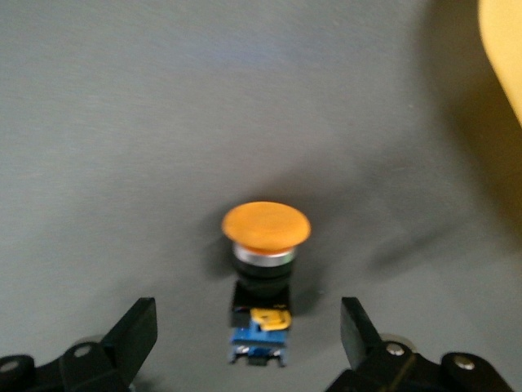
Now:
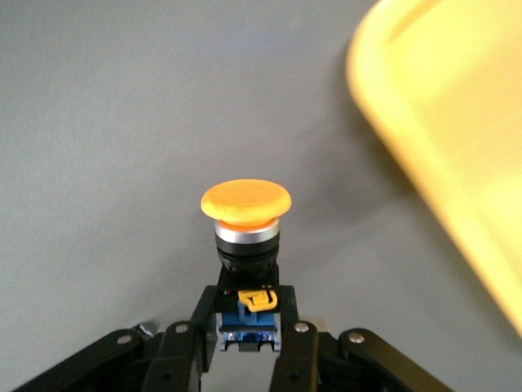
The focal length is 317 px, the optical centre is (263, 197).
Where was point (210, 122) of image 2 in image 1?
[225, 90]
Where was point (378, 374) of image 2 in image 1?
on the gripper
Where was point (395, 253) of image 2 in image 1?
[480, 292]
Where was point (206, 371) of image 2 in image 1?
on the gripper
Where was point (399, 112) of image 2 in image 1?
out of view
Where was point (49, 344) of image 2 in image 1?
out of view
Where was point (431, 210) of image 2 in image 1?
out of view
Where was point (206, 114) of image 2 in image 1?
[221, 78]
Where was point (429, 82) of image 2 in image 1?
out of view
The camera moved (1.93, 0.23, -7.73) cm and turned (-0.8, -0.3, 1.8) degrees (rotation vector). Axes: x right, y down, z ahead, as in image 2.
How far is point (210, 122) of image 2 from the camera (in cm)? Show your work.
Same point in image 1: (225, 90)
Lens distortion: small
With the camera's turn undone = (225, 90) rotated by (0.8, 0.3, -1.8) degrees = (223, 86)
Parallax in y = 86 - 122 = -36 px
Pixels from centre = 86 - 197 = -111 px
Depth = (focal length × move down - pixels from centre × move ahead) / parallax = (317 × 0.23 - (-111) × (-7.73)) / (-36) = (72.91 - 858.03) / (-36) = -785.12 / (-36) = 21.8 cm
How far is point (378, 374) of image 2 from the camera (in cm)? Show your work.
Same point in image 1: it moves with the camera, so can't triangulate
Estimated depth ≈ 9.3 cm
